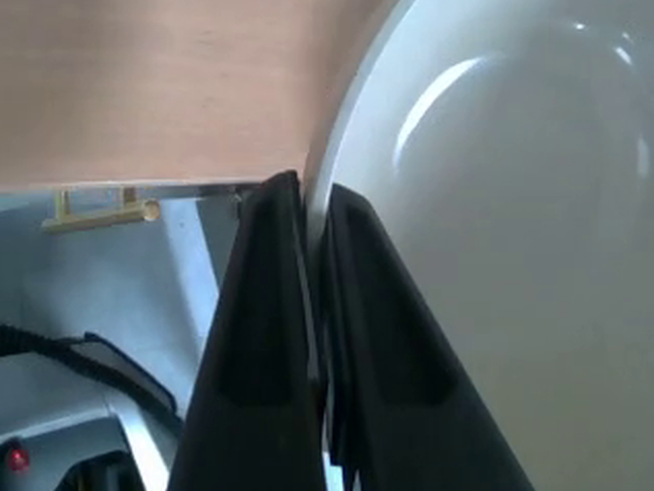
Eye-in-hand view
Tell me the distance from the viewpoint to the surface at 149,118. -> 234 millimetres
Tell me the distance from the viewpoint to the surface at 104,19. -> 222 millimetres
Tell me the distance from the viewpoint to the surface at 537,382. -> 173 millimetres
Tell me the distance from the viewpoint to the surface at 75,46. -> 215 millimetres
